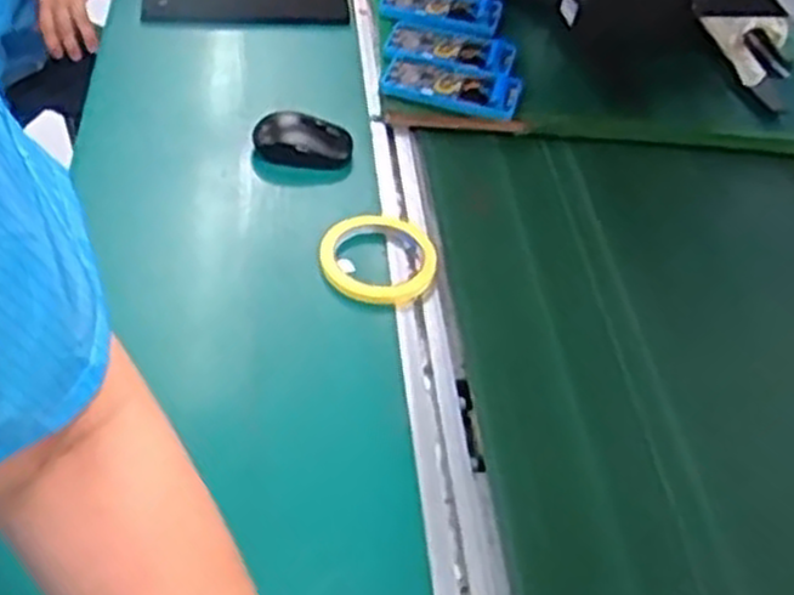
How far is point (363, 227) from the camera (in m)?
0.825
